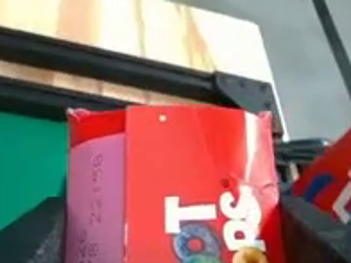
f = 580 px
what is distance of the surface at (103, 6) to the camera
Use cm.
55.0
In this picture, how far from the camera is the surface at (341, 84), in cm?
204.7
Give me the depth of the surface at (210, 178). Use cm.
9.4
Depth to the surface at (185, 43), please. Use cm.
56.6
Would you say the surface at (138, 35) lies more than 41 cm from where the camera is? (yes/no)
Yes
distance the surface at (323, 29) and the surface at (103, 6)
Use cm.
179.1
